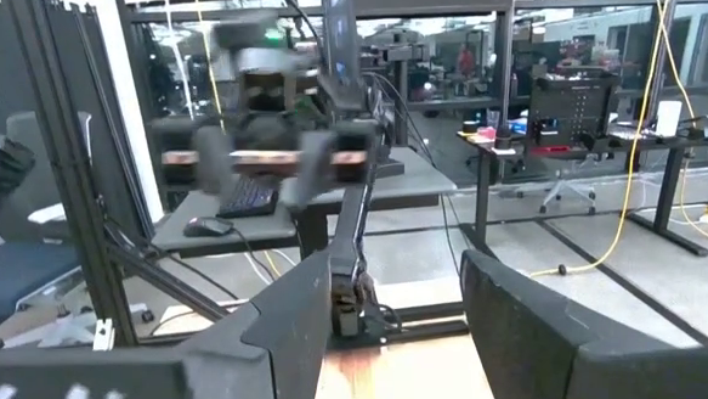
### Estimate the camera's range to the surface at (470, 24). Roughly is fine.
3.4 metres

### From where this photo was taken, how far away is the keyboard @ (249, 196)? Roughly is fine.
1.1 metres

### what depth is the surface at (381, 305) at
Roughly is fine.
0.7 metres

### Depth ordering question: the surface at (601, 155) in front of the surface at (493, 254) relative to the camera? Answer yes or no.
yes

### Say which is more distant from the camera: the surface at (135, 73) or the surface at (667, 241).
the surface at (135, 73)

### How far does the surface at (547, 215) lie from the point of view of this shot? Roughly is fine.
3.2 metres

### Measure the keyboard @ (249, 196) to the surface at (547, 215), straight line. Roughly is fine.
2.8 metres

